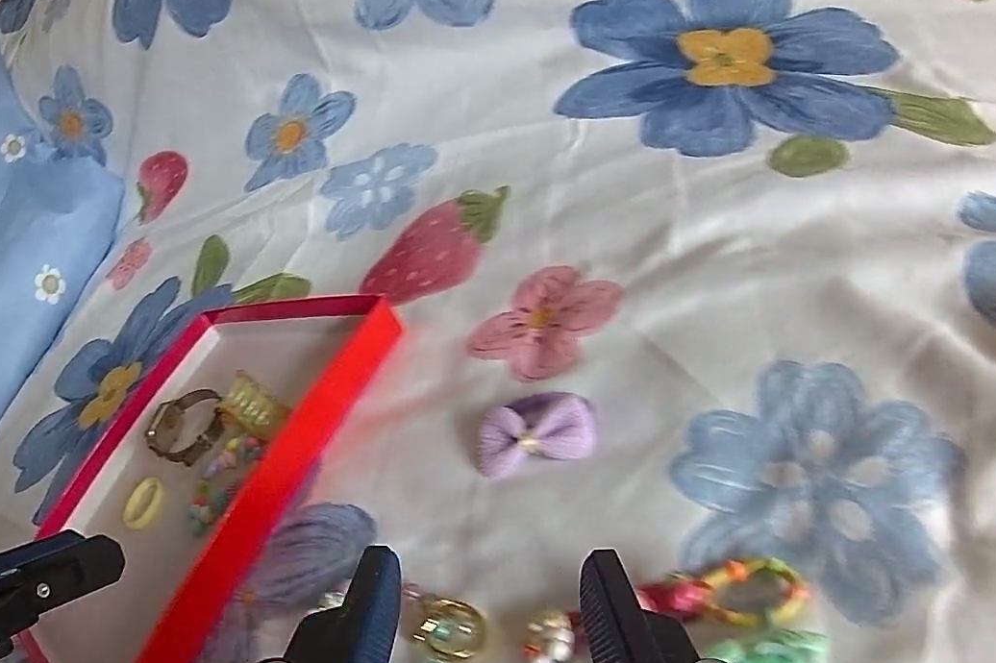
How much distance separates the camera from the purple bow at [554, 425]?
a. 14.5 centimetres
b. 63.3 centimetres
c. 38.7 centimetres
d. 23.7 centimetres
d. 23.7 centimetres
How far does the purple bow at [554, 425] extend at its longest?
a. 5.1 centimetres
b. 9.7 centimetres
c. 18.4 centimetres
a. 5.1 centimetres
